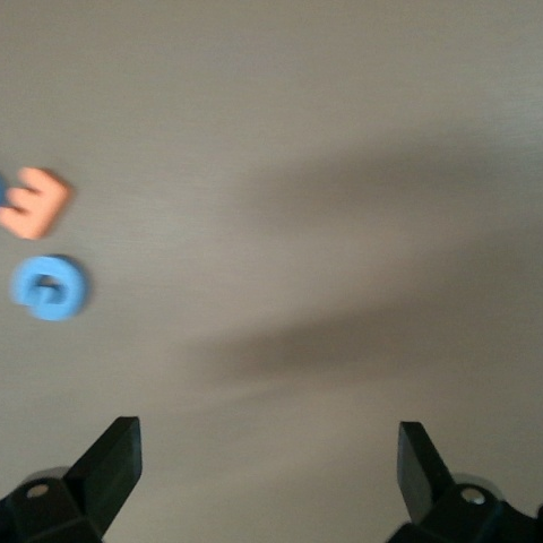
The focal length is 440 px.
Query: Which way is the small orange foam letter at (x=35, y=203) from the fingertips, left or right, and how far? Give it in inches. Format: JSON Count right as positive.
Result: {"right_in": -4.5}
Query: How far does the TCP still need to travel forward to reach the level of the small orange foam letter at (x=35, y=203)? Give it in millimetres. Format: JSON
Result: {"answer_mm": 52}
